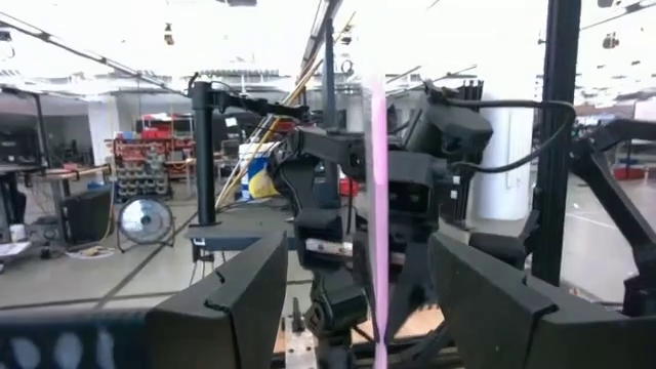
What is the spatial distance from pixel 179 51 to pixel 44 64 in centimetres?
173.5

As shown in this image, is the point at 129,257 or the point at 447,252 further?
the point at 129,257

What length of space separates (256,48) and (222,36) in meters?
0.475

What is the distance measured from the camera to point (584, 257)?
9.419 feet

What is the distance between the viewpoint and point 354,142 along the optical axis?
0.399 m

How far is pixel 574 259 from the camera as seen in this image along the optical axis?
2836mm

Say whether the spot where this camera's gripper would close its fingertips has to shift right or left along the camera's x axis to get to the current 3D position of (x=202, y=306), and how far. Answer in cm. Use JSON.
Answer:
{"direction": "left", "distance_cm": 3.3}

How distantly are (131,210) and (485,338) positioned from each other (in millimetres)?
4231

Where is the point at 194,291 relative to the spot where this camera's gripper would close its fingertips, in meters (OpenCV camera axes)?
(-0.037, 0.002, -0.044)

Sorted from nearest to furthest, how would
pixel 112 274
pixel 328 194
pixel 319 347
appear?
pixel 319 347 → pixel 328 194 → pixel 112 274

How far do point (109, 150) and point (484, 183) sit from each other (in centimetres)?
507.7

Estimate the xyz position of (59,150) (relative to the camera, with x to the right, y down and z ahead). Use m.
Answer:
(-3.618, -0.499, 4.381)

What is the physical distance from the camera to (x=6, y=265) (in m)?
3.308

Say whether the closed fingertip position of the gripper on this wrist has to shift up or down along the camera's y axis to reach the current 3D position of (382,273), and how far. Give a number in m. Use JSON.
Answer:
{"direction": "down", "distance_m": 0.033}

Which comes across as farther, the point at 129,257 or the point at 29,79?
the point at 29,79

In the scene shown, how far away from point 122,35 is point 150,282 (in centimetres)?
339.6

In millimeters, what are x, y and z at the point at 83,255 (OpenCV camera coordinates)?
(-2654, 732, 3522)

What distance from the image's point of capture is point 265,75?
4939 mm

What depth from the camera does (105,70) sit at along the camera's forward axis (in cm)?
465.8

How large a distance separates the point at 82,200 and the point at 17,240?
720 mm

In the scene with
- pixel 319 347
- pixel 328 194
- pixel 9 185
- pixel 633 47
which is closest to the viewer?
pixel 319 347

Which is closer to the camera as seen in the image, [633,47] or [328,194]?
[328,194]

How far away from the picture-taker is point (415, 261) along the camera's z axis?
25.3 centimetres

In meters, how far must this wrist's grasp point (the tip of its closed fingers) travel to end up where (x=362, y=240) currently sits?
0.162

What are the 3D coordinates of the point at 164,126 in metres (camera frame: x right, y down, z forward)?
(-2.377, -0.871, 4.716)

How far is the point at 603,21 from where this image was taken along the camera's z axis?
13.189ft

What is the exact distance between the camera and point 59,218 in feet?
11.732
